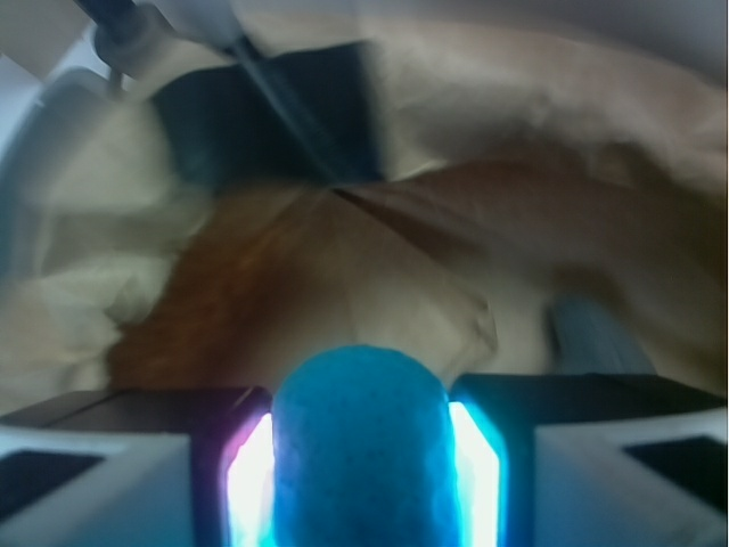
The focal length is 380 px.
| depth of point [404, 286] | 15.8 centimeters. |
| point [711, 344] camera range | 12.0 centimeters. |
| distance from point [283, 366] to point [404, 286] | 6.3 centimeters. |
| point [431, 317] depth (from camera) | 15.3 centimeters. |
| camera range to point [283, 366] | 16.3 centimeters. |
